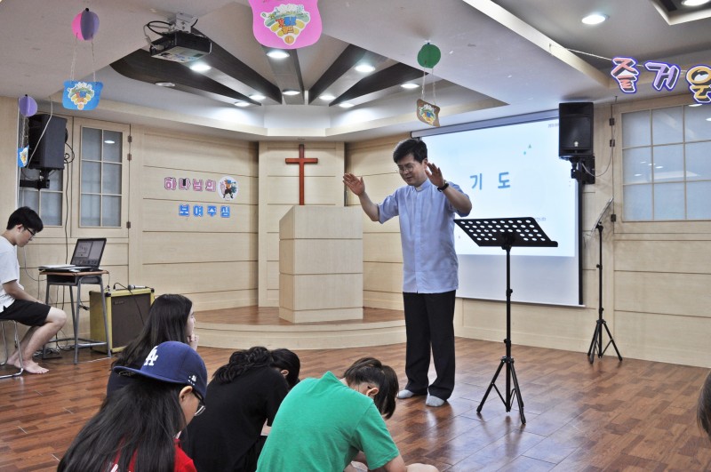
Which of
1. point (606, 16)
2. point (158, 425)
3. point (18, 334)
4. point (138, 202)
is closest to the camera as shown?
point (158, 425)

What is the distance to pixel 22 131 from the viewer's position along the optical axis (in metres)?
5.04

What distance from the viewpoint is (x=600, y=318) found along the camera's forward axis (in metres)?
5.09

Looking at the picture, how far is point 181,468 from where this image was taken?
1067 millimetres

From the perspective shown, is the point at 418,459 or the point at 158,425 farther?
the point at 418,459

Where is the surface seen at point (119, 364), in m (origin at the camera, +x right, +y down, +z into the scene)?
(-0.81, 0.44, 1.87)

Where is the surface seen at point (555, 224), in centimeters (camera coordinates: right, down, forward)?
(203, -12, 555)

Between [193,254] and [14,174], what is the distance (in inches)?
89.5

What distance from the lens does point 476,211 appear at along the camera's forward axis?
609 centimetres

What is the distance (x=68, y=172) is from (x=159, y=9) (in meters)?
3.22

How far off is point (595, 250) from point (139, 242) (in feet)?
16.3

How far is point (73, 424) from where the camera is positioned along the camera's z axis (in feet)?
10.6

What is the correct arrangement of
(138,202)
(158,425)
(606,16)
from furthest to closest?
1. (138,202)
2. (606,16)
3. (158,425)

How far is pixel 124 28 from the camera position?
3523 millimetres

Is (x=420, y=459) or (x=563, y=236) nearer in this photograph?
(x=420, y=459)

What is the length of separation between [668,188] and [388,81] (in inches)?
114

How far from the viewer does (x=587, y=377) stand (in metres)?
4.38

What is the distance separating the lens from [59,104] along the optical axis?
539 cm

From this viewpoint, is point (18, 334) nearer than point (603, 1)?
No

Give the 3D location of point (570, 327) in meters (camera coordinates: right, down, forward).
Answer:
(2.17, 0.93, 5.51)

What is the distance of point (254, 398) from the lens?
187 centimetres

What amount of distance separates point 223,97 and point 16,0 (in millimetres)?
3164

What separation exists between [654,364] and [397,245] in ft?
10.2
